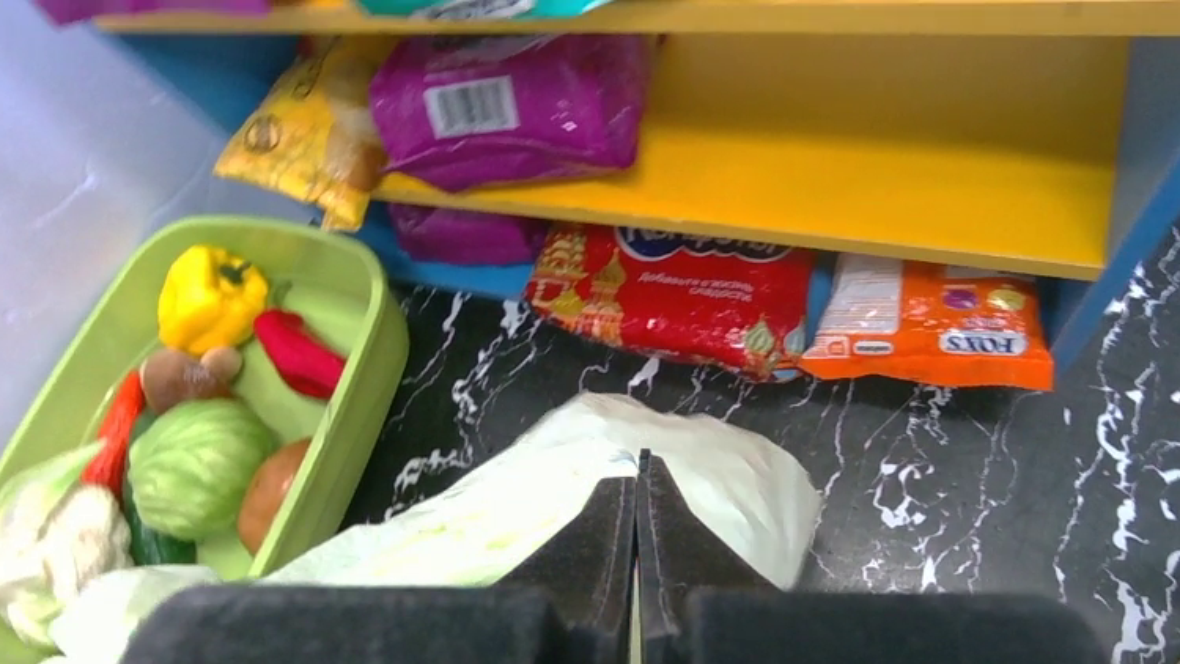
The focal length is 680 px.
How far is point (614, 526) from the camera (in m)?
0.102
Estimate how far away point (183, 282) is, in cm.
54.9
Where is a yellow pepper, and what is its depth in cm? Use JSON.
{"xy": [210, 298], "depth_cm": 54.6}
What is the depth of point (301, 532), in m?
0.447
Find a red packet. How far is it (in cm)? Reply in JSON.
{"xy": [677, 291], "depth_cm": 44.3}
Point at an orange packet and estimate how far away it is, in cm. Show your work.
Location: (932, 323)
Edges: (823, 315), (1041, 330)
Apparent span = sqrt((1041 - 823)**2 + (330 - 315)**2) = 219 px
Physical span ~ 11.8 cm
Depth = focal length * physical span / apparent span = 680 * 11.8 / 219 = 36.6 cm
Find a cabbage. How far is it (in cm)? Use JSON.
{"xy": [199, 466], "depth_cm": 45.9}
